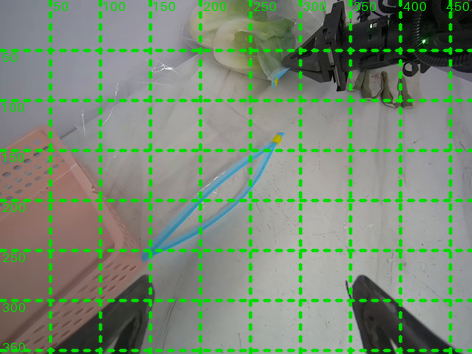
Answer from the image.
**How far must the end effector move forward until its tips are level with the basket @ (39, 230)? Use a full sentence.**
For the fingertips to be even with the basket @ (39, 230), the arm must advance 17.8 centimeters.

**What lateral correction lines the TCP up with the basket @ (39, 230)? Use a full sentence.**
Centering the tool tip on the basket @ (39, 230) calls for a sideways translation of 34.0 centimeters to the left.

